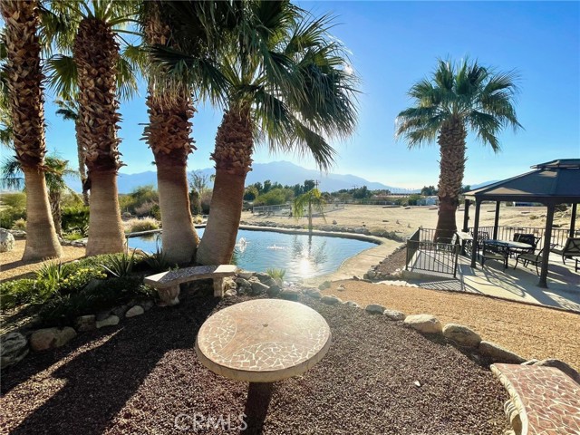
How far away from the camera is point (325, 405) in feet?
7.39

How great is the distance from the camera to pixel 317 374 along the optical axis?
103 inches

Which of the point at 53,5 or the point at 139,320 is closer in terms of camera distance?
the point at 139,320

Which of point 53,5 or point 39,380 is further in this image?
point 53,5

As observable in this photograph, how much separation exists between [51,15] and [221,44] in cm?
502

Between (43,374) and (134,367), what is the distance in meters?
0.82

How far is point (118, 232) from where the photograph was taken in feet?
19.6

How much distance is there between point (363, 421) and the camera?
6.87 feet

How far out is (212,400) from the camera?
229 centimetres

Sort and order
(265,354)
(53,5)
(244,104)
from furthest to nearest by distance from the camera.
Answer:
(53,5) → (244,104) → (265,354)

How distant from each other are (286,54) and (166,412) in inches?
207

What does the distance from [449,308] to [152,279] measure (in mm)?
5173

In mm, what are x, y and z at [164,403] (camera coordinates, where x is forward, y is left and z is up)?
(2232, 1098, -1630)

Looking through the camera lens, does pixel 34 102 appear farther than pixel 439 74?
No

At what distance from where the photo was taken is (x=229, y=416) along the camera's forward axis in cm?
214

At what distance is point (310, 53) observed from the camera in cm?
451

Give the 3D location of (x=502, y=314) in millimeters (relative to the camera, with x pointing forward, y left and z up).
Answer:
(4562, -3801, -1742)

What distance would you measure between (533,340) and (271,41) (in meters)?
6.19

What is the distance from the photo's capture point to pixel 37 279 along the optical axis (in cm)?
371

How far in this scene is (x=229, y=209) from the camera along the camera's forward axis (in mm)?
5055

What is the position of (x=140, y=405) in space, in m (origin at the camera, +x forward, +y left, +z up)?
(2.21, 1.29, -1.63)

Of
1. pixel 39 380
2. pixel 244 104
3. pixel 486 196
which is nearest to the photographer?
pixel 39 380

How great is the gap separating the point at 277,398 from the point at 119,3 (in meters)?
6.76
